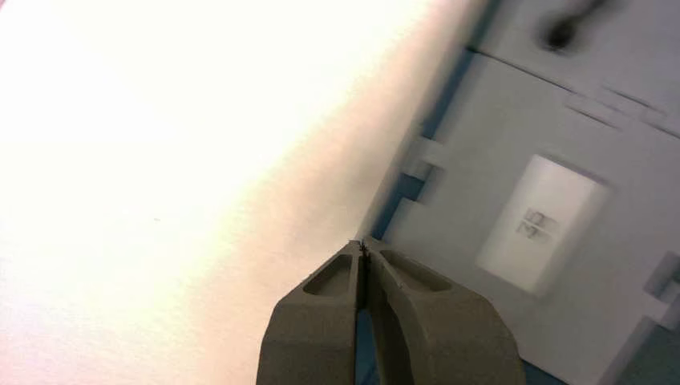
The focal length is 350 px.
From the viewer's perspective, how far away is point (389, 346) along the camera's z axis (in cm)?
11.0

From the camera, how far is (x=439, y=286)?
0.306 ft

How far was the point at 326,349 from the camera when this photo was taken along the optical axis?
7.0 centimetres

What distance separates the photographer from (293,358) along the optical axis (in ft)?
0.226

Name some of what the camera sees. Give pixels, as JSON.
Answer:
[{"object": "small pale display", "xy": [539, 220]}]

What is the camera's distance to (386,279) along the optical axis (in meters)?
0.103

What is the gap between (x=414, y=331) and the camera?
76 millimetres
